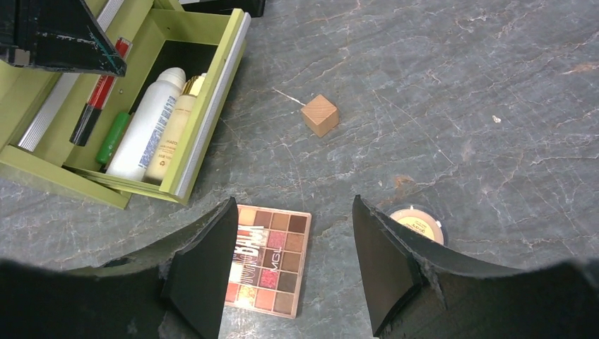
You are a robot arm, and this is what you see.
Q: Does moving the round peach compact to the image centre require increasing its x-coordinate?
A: No.
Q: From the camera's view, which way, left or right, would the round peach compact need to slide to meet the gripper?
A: Left.
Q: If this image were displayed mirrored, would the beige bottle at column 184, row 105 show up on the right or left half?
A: Right.
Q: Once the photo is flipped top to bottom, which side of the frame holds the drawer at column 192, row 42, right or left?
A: Left.
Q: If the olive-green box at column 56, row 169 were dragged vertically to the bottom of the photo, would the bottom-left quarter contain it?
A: Yes.
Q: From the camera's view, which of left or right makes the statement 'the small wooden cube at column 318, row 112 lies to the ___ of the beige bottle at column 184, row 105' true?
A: Right.
